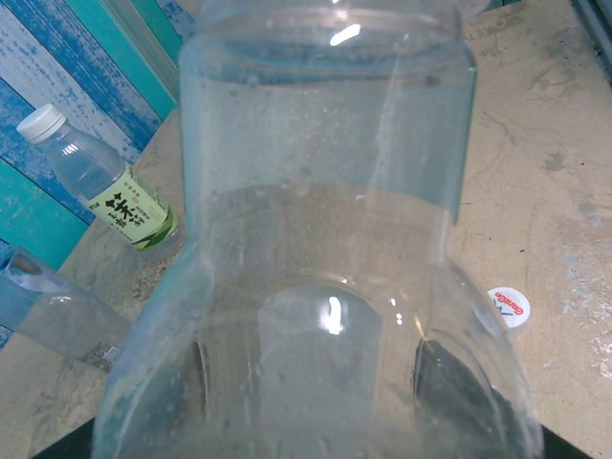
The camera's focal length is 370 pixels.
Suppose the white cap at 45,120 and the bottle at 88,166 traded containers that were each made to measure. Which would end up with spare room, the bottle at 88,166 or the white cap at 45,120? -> The white cap.
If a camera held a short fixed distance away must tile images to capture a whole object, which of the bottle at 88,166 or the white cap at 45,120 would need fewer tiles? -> The white cap.
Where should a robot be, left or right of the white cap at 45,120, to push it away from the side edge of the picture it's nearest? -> Left.
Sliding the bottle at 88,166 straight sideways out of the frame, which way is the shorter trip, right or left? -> Left.
